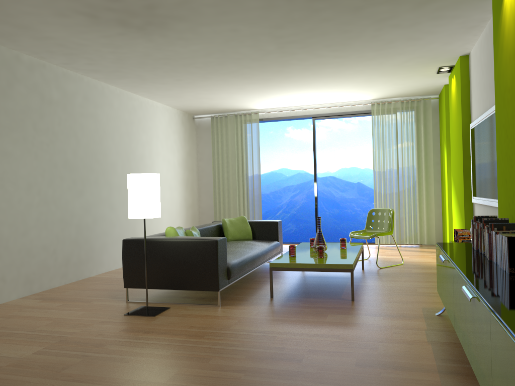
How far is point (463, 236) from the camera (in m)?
5.101
